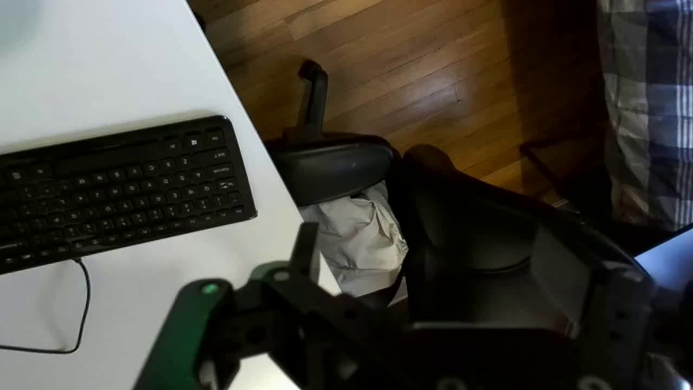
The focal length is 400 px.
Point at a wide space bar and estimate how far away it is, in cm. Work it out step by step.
Pixel: (109, 158)
Edge pixels: (54, 169), (158, 148)
Size in pixels = √((158 − 54)² + (169 − 148)²) = 106 px
Physical size ≈ 11.2 cm
Distance from the camera = focal length × physical size ÷ size in pixels = 400 × 11.2 ÷ 106 = 42.3 cm
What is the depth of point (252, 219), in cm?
52.0
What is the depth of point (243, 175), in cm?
48.5
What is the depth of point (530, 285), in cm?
57.2
